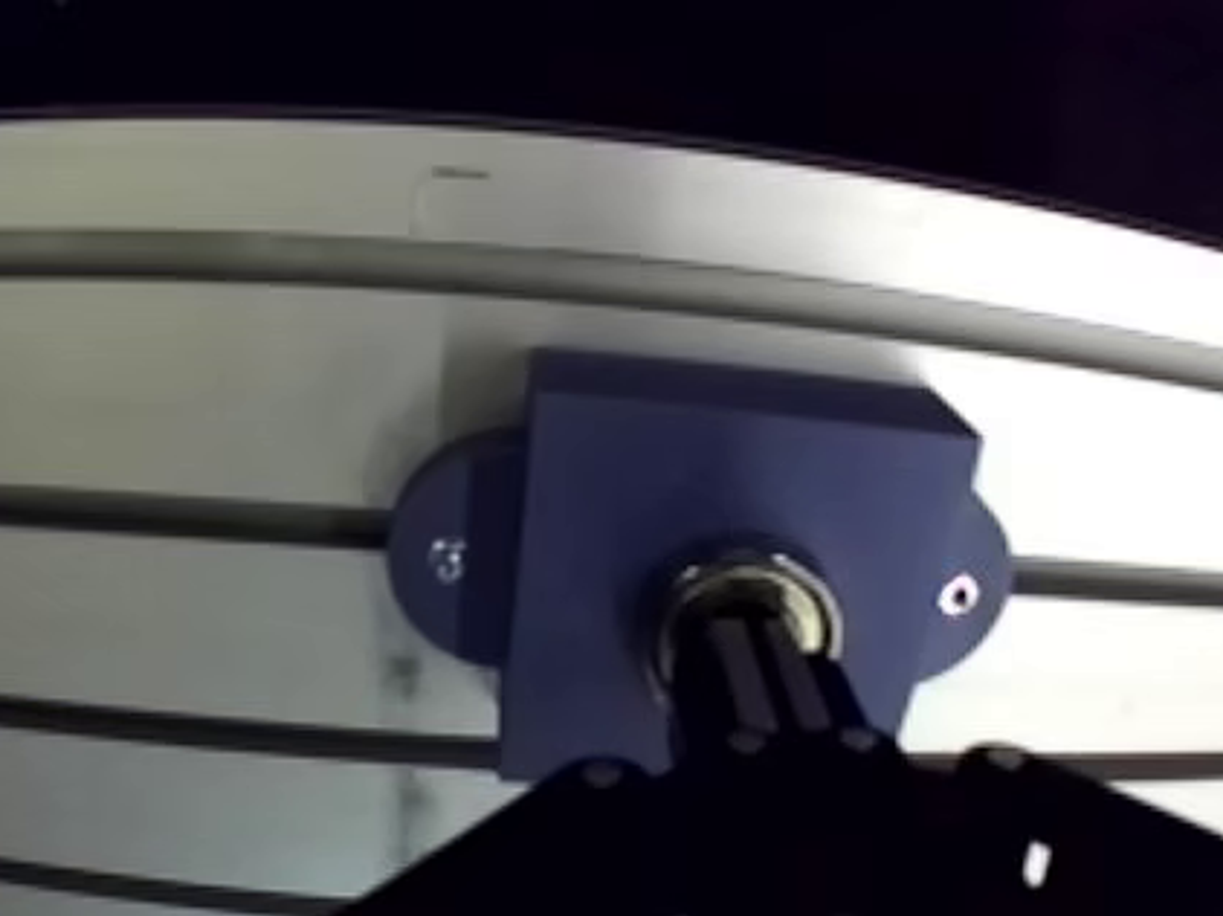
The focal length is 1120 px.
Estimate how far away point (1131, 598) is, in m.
0.221
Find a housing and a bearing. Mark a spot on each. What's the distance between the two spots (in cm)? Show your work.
Housing: pixel (607, 494), depth ≈ 17.6 cm
Bearing: pixel (757, 560), depth ≈ 17.7 cm
Gap across the image ≈ 2.6 cm
Depth gap = 17.7 − 17.6 = 0.1 cm
Distance = √(gap across the image² + depth gap²) = √(2.6² + 0.1²) = 2.6 cm
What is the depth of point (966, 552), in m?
0.202
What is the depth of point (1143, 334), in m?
0.197
